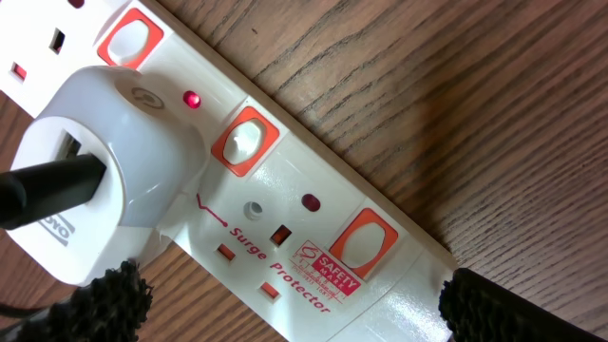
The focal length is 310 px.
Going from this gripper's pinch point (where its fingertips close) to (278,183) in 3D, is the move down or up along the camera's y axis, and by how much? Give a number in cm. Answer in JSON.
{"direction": "up", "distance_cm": 3.0}

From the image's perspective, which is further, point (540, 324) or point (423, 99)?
point (423, 99)

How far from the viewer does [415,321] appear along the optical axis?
0.107 metres

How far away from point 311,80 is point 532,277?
0.116 metres

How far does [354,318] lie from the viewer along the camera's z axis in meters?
0.111

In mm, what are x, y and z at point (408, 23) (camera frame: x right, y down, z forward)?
(38, -51, 108)

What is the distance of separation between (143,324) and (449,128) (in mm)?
191

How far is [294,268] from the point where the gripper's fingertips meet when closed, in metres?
0.017

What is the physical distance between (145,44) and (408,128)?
0.328 feet

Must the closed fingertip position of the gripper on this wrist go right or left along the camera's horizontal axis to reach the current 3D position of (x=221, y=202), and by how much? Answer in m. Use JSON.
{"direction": "left", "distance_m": 0.029}

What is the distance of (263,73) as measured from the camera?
0.124m

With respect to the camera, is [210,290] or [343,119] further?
[210,290]

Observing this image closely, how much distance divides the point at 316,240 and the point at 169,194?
1.99 inches

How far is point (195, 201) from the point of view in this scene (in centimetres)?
11.4

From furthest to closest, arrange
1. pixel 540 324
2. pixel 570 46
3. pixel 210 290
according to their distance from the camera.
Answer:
pixel 210 290, pixel 570 46, pixel 540 324

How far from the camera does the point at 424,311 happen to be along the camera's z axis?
4.16 inches

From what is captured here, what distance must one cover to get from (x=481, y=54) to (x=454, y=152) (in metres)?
0.035

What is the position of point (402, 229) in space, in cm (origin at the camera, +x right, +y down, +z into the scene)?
(3.5, 2.0, 10.6)

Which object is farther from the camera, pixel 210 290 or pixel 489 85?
pixel 210 290

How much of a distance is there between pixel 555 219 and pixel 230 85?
0.127m

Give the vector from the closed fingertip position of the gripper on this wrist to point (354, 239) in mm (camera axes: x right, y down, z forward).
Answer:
(19, -11, 11)

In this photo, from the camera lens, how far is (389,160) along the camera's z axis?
0.121 metres

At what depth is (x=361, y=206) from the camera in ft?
0.349

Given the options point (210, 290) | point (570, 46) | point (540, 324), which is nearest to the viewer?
point (540, 324)

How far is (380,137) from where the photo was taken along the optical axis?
0.120 metres

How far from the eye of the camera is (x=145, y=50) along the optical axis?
0.355 ft

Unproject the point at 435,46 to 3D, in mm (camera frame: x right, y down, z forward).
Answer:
(47, -43, 107)
